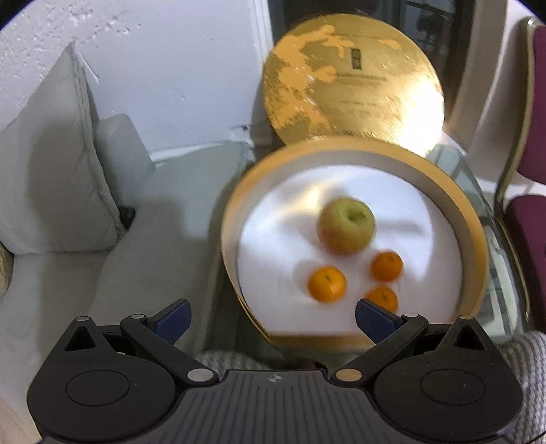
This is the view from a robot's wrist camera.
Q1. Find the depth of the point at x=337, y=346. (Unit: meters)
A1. Roughly 0.244 meters.

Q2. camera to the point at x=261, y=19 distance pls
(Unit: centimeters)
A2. Roughly 37.3 centimeters.

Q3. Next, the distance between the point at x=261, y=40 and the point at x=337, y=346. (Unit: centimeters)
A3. Roughly 54.5 centimeters.

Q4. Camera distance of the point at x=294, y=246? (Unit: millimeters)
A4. Roughly 356 millimeters.

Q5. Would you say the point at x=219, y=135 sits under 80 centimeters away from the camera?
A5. Yes.

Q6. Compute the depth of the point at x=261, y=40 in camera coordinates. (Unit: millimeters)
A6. Roughly 400 millimeters.

